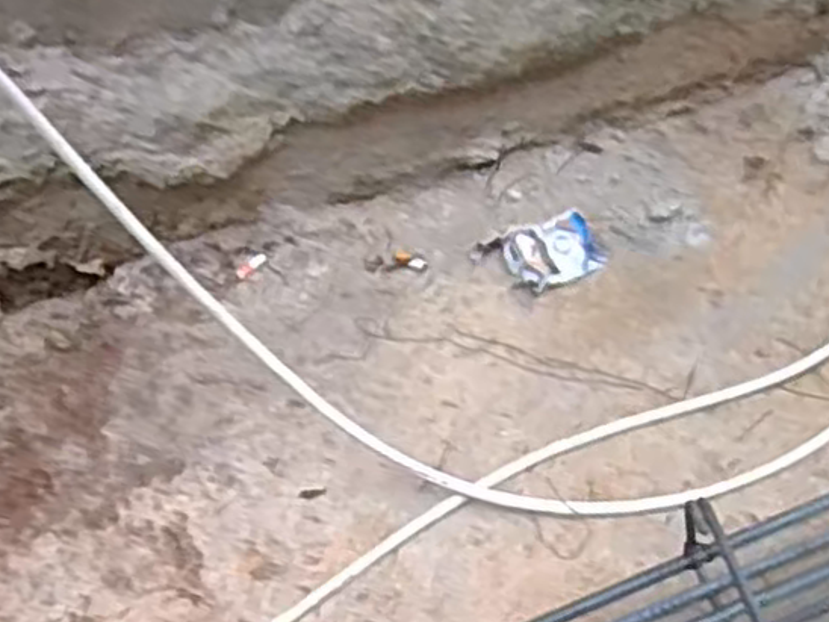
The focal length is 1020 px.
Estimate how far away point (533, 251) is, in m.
0.83
